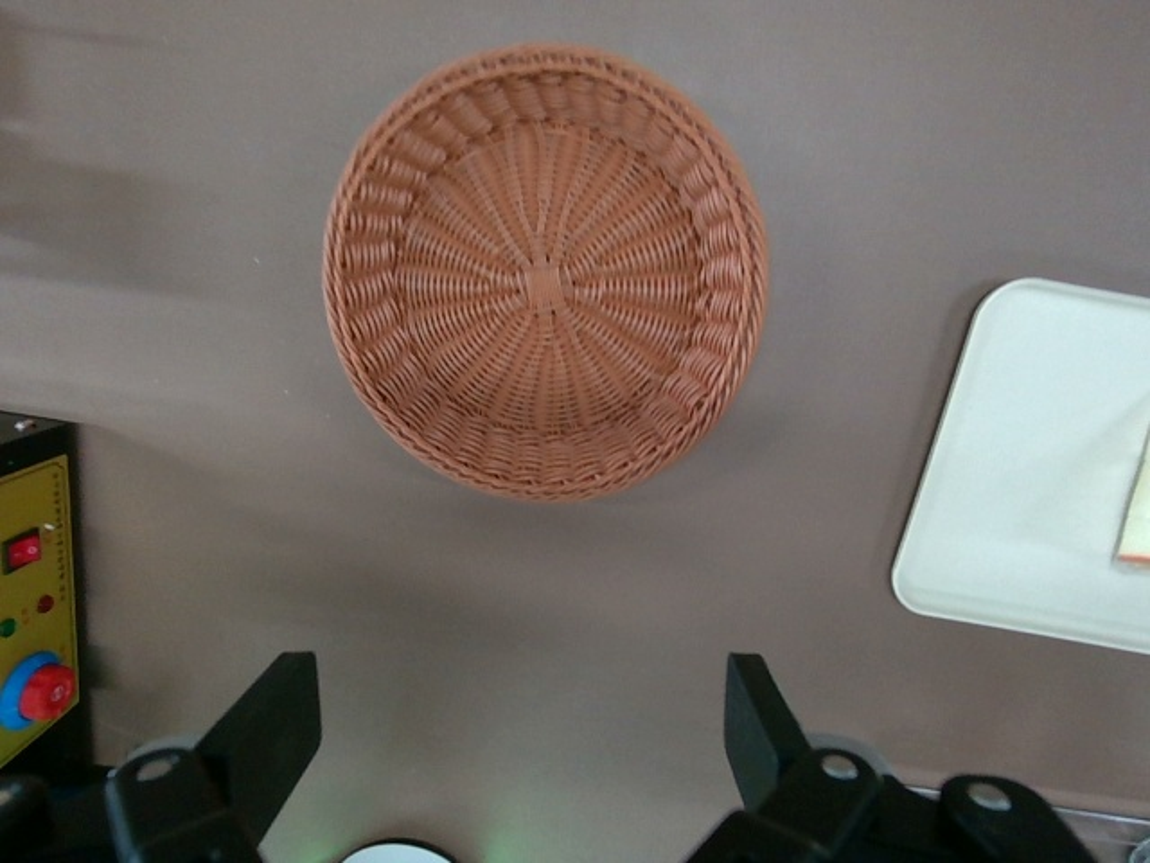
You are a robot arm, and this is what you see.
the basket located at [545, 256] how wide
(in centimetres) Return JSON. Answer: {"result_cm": 28.9}
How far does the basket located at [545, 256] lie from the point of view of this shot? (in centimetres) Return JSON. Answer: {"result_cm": 49.5}
